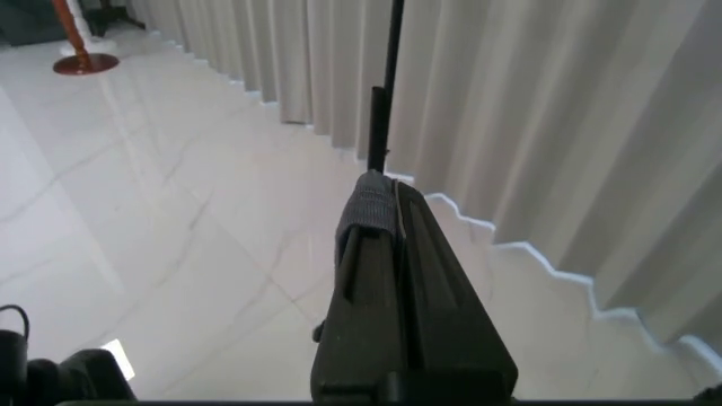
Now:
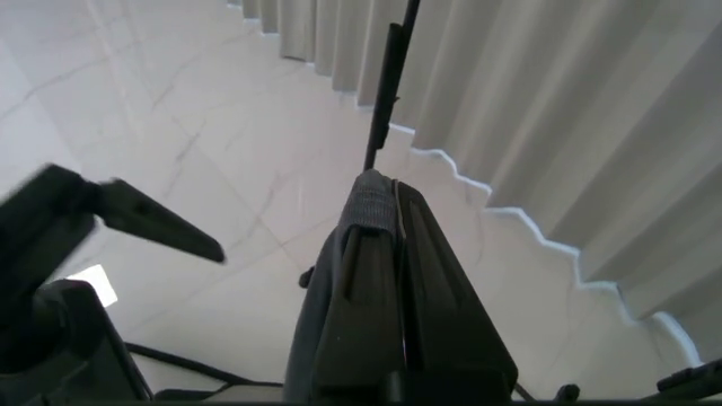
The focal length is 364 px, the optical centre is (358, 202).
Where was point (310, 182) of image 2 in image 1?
[317, 236]
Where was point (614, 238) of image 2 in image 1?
[622, 262]
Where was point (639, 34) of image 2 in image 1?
[604, 70]
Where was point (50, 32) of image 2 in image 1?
[72, 123]
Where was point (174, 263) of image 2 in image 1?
[189, 329]
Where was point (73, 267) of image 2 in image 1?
[94, 342]
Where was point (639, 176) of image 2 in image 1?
[633, 199]
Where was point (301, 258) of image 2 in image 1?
[313, 313]
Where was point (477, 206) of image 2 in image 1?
[483, 245]
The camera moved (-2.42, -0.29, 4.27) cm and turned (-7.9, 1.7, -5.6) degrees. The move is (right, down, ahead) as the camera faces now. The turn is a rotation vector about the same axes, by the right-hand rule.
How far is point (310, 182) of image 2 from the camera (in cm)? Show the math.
In image 1: (317, 236)
Lens distortion: small
Without the rotation = (317, 236) rotated by (7.9, -1.7, 5.6) degrees = (305, 181)
Disparity in x = 305 - 310 = -5 px, too small to triangulate
Estimated depth ≈ 141.4 cm
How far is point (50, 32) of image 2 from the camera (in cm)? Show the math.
In image 1: (72, 123)
Lens distortion: small
Without the rotation = (72, 123) rotated by (7.9, -1.7, 5.6) degrees = (52, 35)
Disparity in y = 35 - 32 = 3 px, too small to triangulate
Estimated depth ≈ 182.5 cm
